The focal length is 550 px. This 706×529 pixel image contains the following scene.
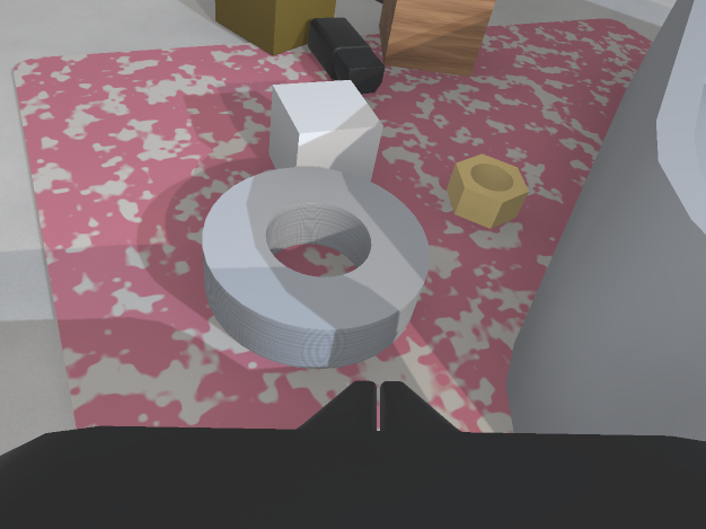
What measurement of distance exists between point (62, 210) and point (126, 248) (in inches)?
1.12

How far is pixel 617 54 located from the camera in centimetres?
34.6

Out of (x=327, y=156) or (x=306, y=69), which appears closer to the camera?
(x=327, y=156)

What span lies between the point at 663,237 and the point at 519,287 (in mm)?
93

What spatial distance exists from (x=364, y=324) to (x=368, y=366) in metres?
0.020

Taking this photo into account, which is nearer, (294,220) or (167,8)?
(294,220)

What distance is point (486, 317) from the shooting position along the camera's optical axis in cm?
18.0

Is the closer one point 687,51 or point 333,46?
point 687,51

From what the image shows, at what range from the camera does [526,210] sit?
22.3 centimetres

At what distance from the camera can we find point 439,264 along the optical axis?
0.635ft

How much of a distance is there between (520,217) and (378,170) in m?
0.060

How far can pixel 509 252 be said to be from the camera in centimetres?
20.4

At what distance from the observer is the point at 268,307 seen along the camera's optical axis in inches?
5.72

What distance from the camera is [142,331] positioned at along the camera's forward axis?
157 mm

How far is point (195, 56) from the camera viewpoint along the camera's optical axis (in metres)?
0.264

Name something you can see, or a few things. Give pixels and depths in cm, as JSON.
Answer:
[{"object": "block", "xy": [324, 128], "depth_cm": 18.5}, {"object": "nut", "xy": [483, 200], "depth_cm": 20.4}, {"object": "plug", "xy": [345, 53], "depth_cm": 25.8}]

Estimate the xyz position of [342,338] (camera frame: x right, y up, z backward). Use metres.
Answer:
(-0.003, -0.020, -0.148)

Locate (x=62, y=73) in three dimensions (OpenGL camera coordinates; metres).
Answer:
(-0.125, 0.082, -0.237)
